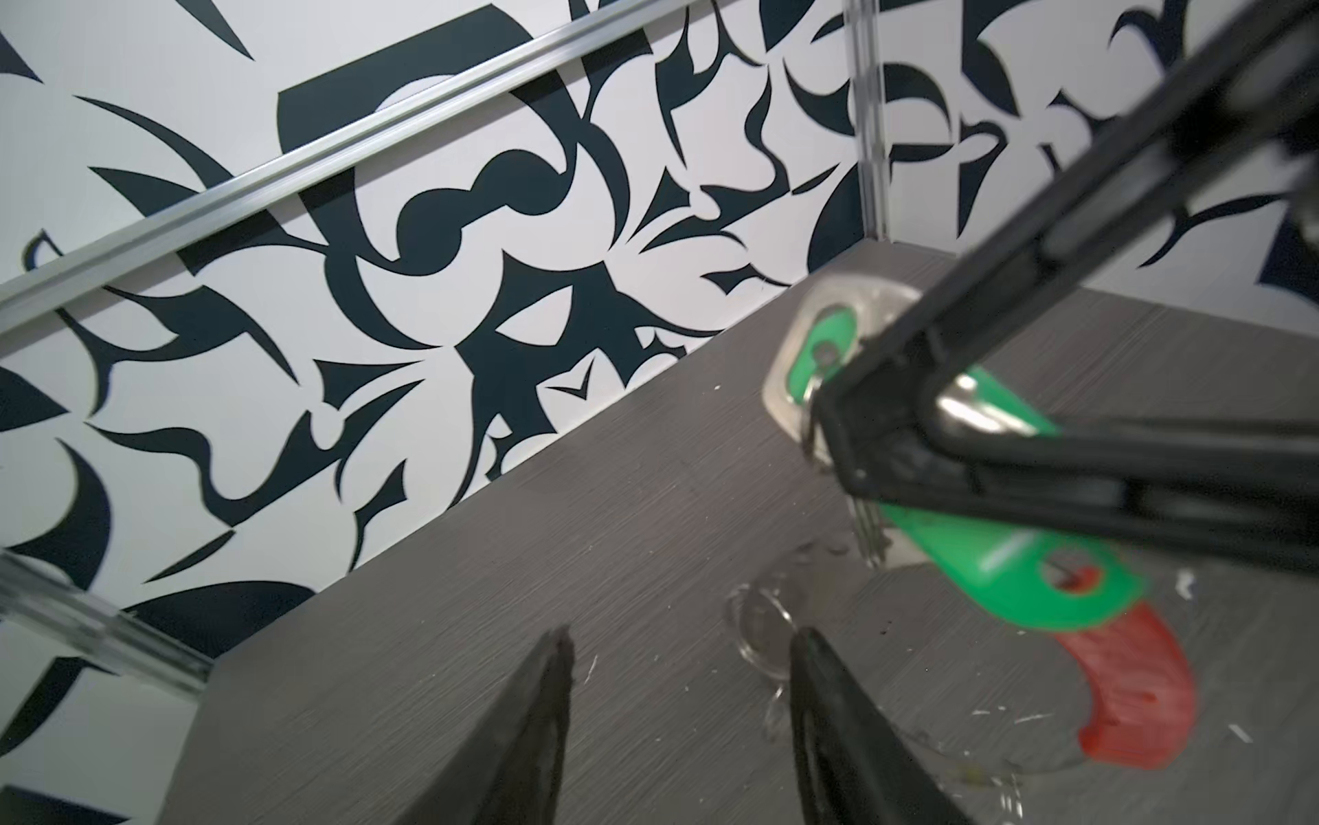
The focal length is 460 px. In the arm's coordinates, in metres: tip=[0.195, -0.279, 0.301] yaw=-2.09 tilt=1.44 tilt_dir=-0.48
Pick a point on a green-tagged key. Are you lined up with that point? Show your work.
Green-tagged key: pixel (999, 563)
Where the gripper would land if lowered straight down: below the image
Gap right in the image ~ 0.054 m
Gap up in the image ~ -0.010 m (measured parallel to the ground, though from here the point appears above the landing spot)
Image right, in the arm's axes = (cos(yaw), sin(yaw)) = (cos(-2.09), sin(-2.09)) = (-0.496, -0.868)
Image up, in the arm's axes = (-sin(yaw), cos(yaw)) = (0.868, -0.496)
Move = gap right * image right + gap up * image up = 0.054 * (-0.496, -0.868) + (-0.010) * (0.868, -0.496) = (-0.035, -0.042) m
Goal = tip + move = (0.195, -0.279) + (-0.035, -0.042) = (0.160, -0.321) m
Length of the move = sqrt((-0.035)**2 + (-0.042)**2) = 0.055 m
Lined up (within 0.02 m)? 0.055 >= 0.02, so no
